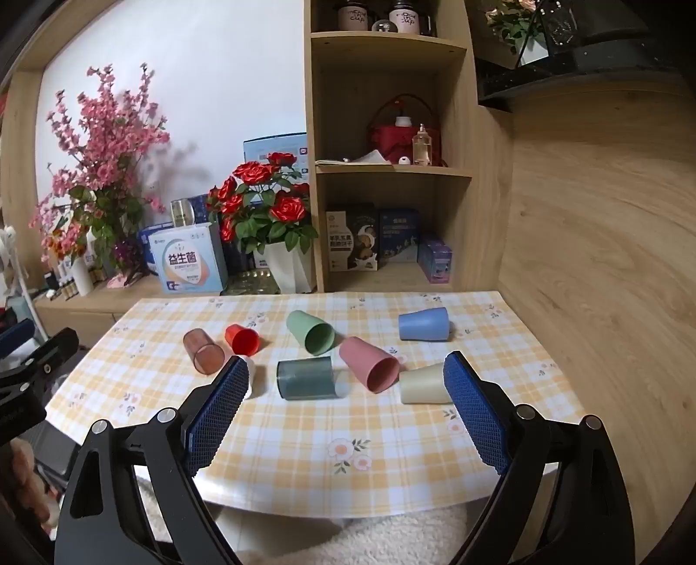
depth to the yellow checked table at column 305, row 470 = 30.9 cm
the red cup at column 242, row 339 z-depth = 52.7 cm
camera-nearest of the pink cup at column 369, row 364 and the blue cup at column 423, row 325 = the pink cup
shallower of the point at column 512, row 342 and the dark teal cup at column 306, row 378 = the dark teal cup at column 306, row 378
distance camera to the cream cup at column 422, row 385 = 38.6 cm
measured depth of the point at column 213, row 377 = 47.3 cm
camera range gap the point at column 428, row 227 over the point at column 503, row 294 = 30.1 cm
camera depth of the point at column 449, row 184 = 76.6 cm
